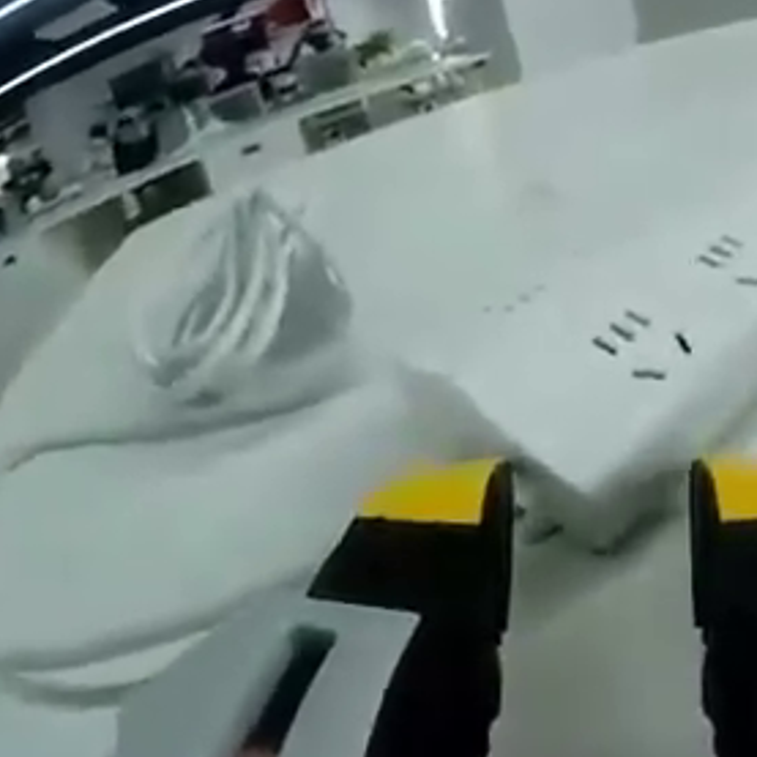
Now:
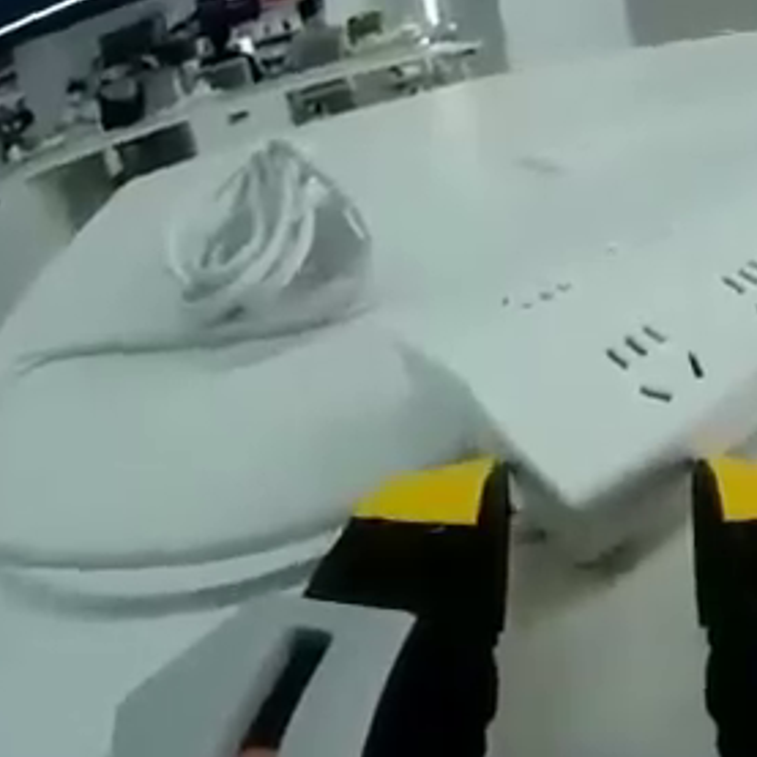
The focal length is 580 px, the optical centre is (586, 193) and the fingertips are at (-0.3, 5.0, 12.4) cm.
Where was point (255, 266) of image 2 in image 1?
[225, 341]
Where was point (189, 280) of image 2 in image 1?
[158, 362]
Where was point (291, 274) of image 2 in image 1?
[264, 344]
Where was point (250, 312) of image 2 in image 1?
[224, 392]
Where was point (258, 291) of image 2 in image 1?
[231, 365]
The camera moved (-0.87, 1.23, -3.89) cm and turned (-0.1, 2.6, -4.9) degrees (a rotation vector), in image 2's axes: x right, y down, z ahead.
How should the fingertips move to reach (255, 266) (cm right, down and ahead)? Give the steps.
In image 1: (225, 341)
Lens distortion: too large to triangulate
Depth: about 22.0 cm
Right of the camera: about -14.3 cm
Down from the camera: about 3.1 cm
From the fingertips = (right, down, depth) - fingertips = (-14.3, 3.1, 22.0) - (-0.3, 5.0, 12.4) = (-14.0, -1.9, 9.6) cm
If I closed now, would that point be between the fingertips? no
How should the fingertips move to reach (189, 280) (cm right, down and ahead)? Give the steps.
In image 1: (158, 362)
Lens distortion: too large to triangulate
Depth: about 21.3 cm
Right of the camera: about -17.7 cm
Down from the camera: about 3.9 cm
From the fingertips = (right, down, depth) - fingertips = (-17.7, 3.9, 21.3) - (-0.3, 5.0, 12.4) = (-17.4, -1.1, 8.9) cm
If I closed now, would that point be between the fingertips? no
